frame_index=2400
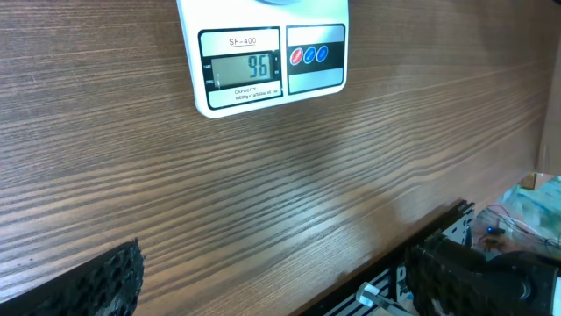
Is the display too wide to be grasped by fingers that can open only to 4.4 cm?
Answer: No
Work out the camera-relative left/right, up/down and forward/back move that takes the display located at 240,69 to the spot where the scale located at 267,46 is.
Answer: Right by 2.0 cm, up by 2.0 cm, forward by 0.7 cm
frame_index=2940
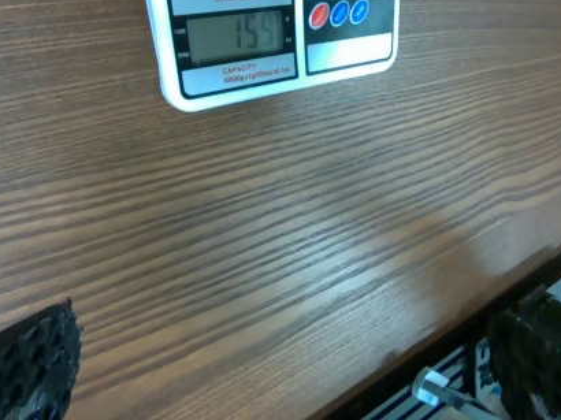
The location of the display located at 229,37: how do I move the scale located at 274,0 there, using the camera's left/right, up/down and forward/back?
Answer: Left by 2.1 cm, down by 2.1 cm, back by 0.7 cm
